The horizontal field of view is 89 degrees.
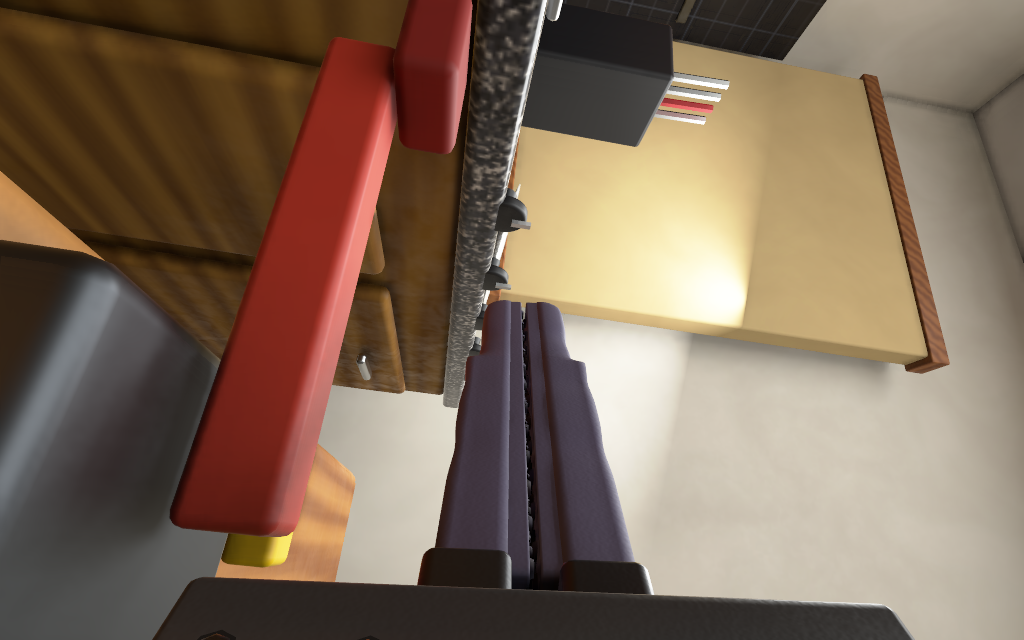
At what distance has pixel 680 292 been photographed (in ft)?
5.003

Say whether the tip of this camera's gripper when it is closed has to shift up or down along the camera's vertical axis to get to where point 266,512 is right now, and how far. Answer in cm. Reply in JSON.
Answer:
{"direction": "down", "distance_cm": 3.4}

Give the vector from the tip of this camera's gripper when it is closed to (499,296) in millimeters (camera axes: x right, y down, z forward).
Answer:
(-38, -66, 1262)

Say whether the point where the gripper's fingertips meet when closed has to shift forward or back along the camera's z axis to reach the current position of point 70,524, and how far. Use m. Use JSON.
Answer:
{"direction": "back", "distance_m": 0.090}

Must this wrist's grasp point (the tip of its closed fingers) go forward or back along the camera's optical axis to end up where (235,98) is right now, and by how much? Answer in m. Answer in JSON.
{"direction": "forward", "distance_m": 0.202}

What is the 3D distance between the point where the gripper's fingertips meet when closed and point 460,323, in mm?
558

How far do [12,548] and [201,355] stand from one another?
0.049 meters

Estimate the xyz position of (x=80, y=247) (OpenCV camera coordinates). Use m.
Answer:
(-0.113, -0.019, 0.137)

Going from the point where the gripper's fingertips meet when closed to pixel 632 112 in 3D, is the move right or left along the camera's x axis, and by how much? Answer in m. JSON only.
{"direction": "right", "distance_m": 0.223}

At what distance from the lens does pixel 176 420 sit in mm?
105

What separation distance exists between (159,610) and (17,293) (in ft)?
0.241

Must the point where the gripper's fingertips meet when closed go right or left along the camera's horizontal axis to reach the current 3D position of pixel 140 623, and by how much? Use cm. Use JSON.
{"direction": "left", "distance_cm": 7.6}

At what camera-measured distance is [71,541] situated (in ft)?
0.260

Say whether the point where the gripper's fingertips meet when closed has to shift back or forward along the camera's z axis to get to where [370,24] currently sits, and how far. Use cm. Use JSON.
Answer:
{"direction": "forward", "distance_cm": 16.6}

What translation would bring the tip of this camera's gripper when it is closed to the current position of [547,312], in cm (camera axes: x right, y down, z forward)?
(0.7, -0.4, -1.2)

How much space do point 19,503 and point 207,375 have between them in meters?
0.048

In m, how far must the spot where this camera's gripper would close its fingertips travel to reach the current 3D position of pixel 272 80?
0.300

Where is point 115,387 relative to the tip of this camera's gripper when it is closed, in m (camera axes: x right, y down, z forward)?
(-0.067, 0.009, -0.084)

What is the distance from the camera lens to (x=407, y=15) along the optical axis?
0.143 m

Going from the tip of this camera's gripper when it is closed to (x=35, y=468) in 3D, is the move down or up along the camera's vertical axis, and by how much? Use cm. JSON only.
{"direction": "down", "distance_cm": 1.8}
